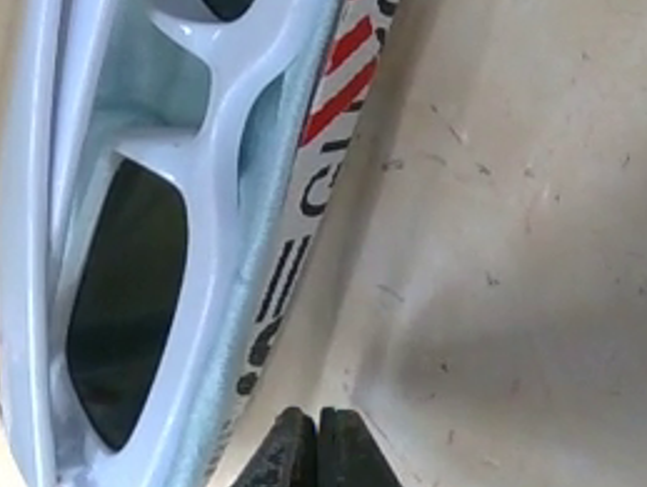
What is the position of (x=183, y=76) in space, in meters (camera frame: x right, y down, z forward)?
(-0.020, -0.024, 0.141)

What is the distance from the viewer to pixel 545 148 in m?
0.132

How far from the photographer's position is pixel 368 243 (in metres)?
0.152

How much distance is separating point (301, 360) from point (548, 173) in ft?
0.182

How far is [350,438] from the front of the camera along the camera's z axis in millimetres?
124

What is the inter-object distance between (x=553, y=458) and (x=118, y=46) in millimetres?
84

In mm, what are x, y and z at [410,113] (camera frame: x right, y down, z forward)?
(13, -19, 142)

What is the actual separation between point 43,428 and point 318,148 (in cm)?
6.6

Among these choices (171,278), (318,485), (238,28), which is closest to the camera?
(318,485)

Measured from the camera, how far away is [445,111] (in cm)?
13.9

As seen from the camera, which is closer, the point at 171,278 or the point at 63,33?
the point at 63,33

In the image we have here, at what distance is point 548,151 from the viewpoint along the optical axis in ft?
0.431

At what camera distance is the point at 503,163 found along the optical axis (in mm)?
135

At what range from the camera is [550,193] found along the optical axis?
132mm

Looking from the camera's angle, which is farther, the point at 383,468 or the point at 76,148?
the point at 76,148

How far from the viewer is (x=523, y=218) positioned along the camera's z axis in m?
0.135

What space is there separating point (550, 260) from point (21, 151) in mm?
74

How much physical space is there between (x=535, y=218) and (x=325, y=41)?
0.038m

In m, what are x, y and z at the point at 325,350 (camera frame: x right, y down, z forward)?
(0.000, 0.018, 0.161)

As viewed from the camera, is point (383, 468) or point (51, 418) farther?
point (51, 418)

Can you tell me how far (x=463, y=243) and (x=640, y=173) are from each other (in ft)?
0.092

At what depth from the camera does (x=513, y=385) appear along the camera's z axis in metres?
0.142

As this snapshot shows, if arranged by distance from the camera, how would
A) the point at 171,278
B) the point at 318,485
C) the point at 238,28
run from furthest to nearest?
the point at 171,278 → the point at 238,28 → the point at 318,485
